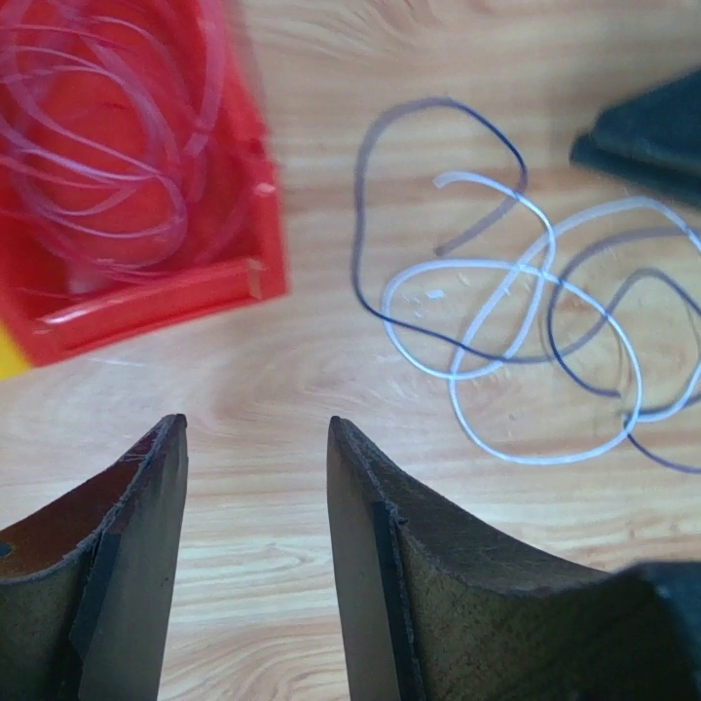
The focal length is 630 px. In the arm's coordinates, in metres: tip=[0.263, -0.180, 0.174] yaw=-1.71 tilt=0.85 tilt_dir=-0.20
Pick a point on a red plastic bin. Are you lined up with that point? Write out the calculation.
Red plastic bin: pixel (62, 327)
Spot straight below the gripper: (235, 385)
Error right in the image: about -0.075 m
Error up in the image: about 0.027 m
Image right, in the arm's axes = (cos(yaw), sin(yaw)) = (cos(-1.71), sin(-1.71)) = (-0.139, -0.990)
Image up, in the arm's axes = (-sin(yaw), cos(yaw)) = (0.990, -0.139)
Move = error right * image right + error up * image up = -0.075 * (-0.139, -0.990) + 0.027 * (0.990, -0.139) = (0.037, 0.070) m
Target = tip + move = (0.263, -0.180) + (0.037, 0.070) = (0.300, -0.110) m
Distance to move = sqrt(0.037^2 + 0.070^2) = 0.079 m
Lined up (within 0.02 m)? 0.079 >= 0.02, so no
